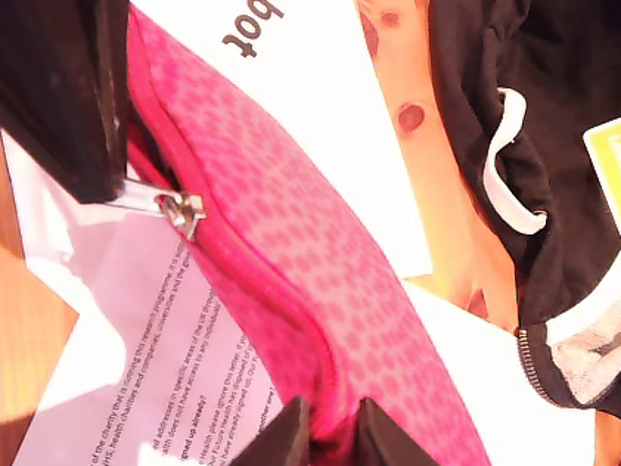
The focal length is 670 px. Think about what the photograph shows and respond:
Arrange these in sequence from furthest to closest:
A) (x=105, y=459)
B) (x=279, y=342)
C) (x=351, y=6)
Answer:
(x=351, y=6) > (x=105, y=459) > (x=279, y=342)

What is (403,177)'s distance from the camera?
394 millimetres

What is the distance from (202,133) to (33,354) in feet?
0.483

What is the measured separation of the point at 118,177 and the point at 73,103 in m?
0.023

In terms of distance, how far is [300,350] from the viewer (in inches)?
5.53

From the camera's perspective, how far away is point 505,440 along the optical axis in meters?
0.362

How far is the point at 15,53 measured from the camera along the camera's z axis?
0.149 meters

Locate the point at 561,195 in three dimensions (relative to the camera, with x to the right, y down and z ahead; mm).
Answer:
(163, -24, 436)

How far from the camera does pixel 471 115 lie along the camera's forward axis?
16.39 inches

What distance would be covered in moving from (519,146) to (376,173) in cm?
9.3

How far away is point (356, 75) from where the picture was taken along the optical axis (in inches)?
15.86

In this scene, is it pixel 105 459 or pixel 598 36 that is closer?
pixel 105 459

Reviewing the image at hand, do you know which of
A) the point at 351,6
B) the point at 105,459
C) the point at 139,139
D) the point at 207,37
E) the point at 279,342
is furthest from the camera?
the point at 351,6

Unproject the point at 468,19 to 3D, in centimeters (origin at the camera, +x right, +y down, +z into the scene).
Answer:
(10.1, -13.6, 43.8)

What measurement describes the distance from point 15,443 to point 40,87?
16.1 cm

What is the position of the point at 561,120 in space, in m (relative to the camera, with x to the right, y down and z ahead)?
(0.171, -0.077, 0.461)

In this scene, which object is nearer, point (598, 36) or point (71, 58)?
point (71, 58)

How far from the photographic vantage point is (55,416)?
264mm

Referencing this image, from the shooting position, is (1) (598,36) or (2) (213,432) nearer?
(2) (213,432)

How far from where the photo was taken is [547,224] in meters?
0.397

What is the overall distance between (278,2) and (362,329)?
29.0 centimetres

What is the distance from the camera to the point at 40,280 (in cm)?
28.0

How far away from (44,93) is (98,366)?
154mm
